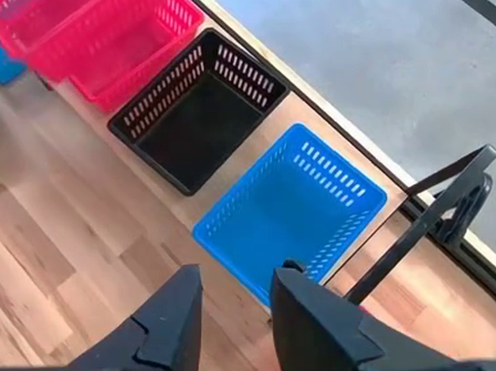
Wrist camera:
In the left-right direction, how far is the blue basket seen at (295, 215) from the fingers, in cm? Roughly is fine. right 9 cm
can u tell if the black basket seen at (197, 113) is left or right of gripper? left
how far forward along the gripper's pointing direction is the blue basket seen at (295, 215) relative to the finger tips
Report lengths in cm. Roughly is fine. 32 cm
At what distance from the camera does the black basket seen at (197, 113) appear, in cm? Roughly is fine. 47 cm
